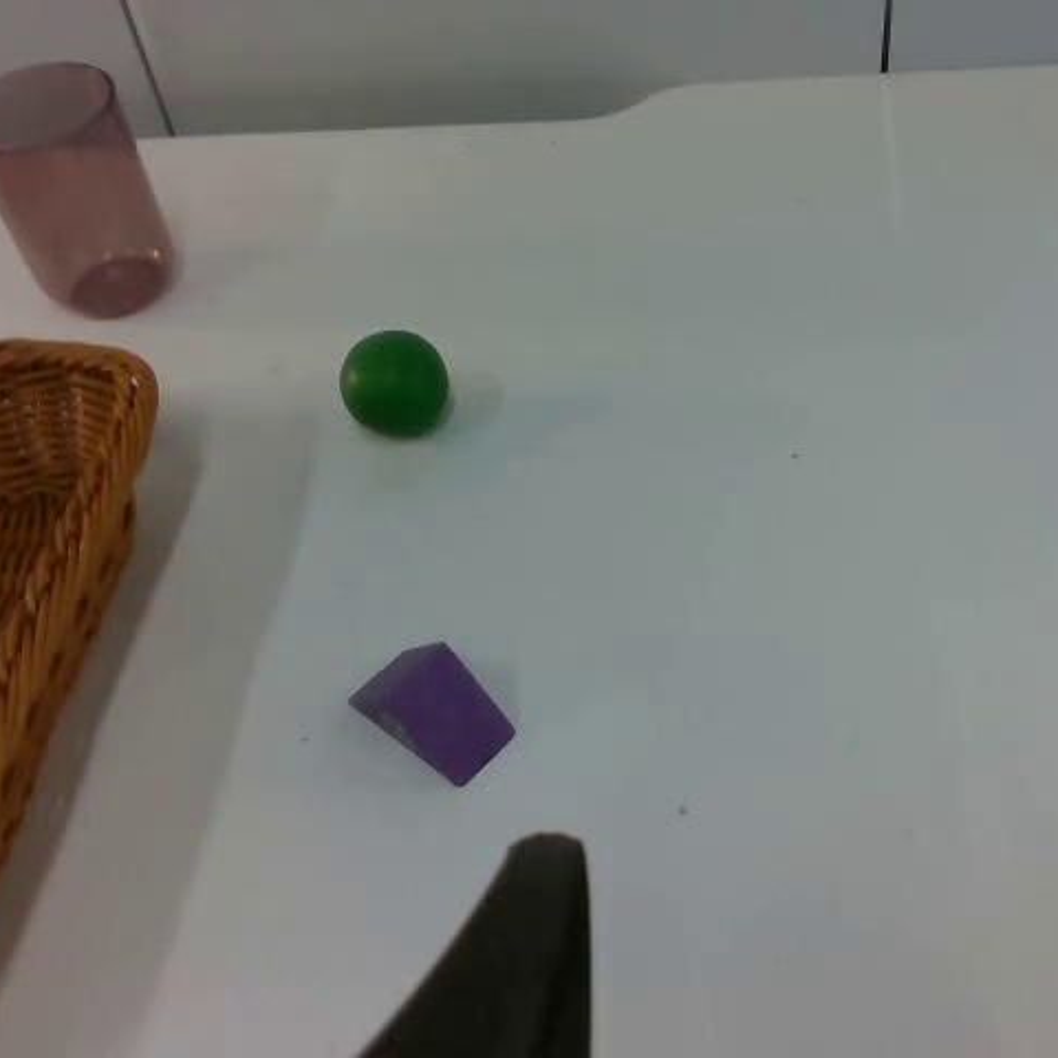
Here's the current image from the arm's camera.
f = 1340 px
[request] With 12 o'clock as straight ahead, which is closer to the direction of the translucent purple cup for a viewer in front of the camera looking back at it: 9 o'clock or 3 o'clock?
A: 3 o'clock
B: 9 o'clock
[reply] A
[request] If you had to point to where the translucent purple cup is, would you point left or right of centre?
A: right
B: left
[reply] B
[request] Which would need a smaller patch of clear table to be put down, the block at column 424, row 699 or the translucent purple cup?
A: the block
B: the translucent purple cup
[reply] A
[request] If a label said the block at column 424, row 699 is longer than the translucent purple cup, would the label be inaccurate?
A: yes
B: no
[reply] A
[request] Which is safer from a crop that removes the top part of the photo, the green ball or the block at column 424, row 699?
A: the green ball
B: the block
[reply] B
